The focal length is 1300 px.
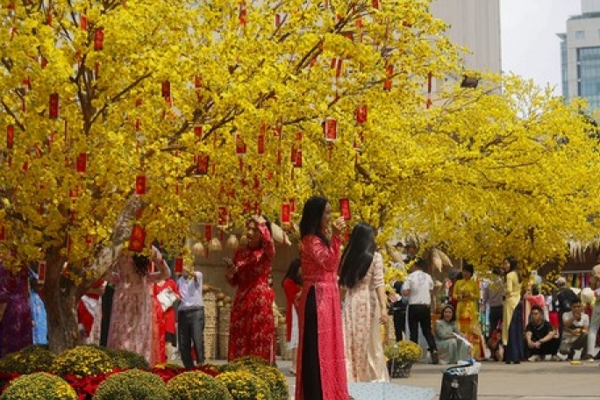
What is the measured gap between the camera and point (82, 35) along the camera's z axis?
937 cm

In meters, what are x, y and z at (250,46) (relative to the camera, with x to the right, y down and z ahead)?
(-0.39, -1.21, 10.19)

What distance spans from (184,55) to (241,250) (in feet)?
12.4

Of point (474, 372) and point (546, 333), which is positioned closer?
point (474, 372)

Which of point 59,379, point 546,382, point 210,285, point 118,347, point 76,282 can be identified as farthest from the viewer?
point 210,285

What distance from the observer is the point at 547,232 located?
26.9 metres

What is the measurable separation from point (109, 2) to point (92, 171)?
4.44 feet

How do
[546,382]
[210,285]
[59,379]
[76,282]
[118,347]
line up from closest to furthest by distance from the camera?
[59,379], [76,282], [118,347], [546,382], [210,285]

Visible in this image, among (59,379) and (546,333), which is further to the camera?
(546,333)

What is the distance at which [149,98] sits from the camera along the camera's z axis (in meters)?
9.85

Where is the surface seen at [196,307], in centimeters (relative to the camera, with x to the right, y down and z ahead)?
(-144, 149, 1819)

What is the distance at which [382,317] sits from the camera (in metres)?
13.5

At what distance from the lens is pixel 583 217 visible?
83.1 feet

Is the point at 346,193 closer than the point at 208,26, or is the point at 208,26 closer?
the point at 208,26

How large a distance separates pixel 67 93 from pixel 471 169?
10.8 m

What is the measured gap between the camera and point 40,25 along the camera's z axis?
9.25 metres

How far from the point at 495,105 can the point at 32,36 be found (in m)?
14.8

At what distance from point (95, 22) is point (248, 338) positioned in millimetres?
4974

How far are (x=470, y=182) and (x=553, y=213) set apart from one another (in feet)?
8.47

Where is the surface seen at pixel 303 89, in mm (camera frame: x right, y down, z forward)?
(32, -913, 10695)

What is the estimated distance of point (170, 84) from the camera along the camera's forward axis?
9735 mm

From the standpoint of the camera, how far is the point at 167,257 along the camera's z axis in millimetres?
18135

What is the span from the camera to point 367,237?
1186 cm
